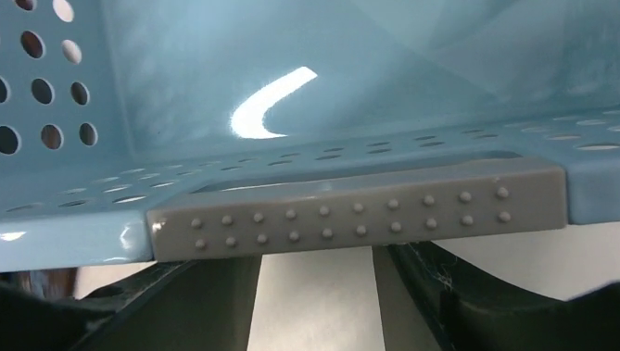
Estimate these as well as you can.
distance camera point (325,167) 11.0 cm
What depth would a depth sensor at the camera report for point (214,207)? 7.7 cm
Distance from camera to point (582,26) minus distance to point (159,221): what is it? 6.0 cm
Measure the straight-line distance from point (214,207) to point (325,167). 4.0 cm
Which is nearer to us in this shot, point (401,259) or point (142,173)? point (401,259)
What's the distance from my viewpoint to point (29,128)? 13.7 cm
